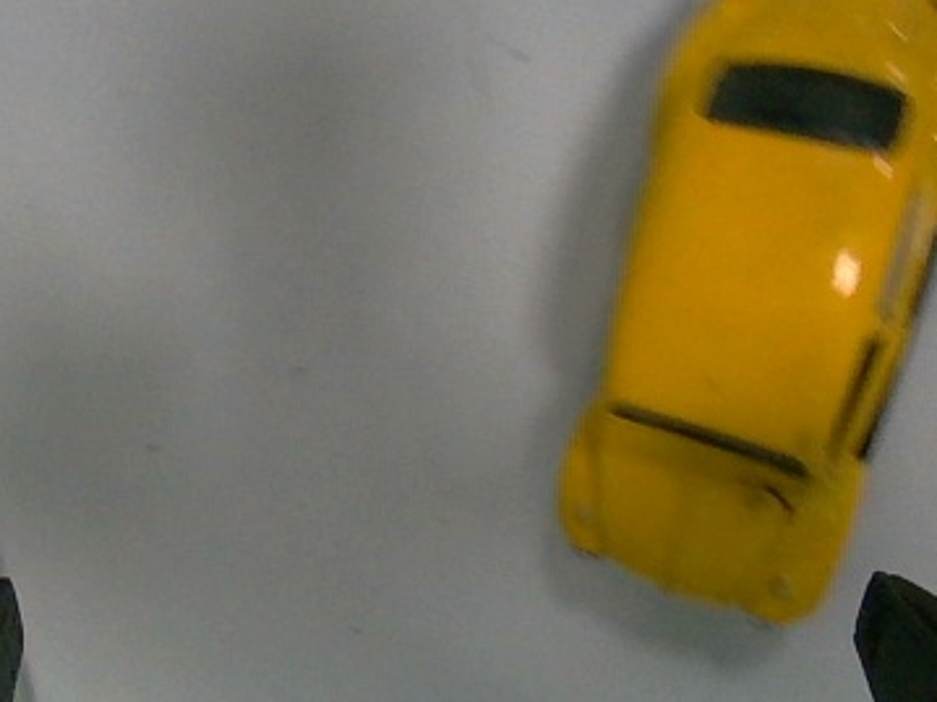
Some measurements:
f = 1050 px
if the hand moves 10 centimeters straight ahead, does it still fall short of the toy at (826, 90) No
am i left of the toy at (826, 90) Yes
